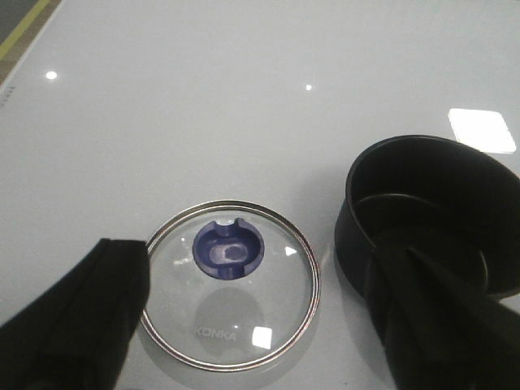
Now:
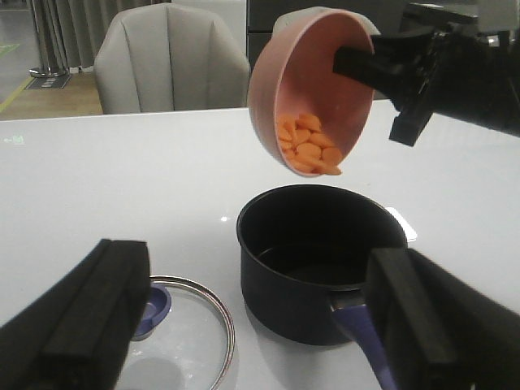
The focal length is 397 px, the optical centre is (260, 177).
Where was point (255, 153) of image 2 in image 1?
[377, 62]
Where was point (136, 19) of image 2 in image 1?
out of view
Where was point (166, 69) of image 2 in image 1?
out of view
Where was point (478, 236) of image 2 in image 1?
out of view
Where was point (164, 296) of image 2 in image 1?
[259, 242]
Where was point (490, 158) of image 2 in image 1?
out of view
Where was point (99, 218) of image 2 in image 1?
[200, 117]
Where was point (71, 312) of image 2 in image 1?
on the gripper
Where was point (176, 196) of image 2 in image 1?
[281, 105]
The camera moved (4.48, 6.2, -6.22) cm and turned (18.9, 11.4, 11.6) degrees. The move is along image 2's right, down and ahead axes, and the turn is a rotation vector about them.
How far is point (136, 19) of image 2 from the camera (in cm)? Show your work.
Match in image 1: out of view, so can't triangulate
Estimated depth: about 124.9 cm
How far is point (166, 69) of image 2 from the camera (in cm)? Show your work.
Match in image 1: out of view, so can't triangulate
Estimated depth: about 131.8 cm
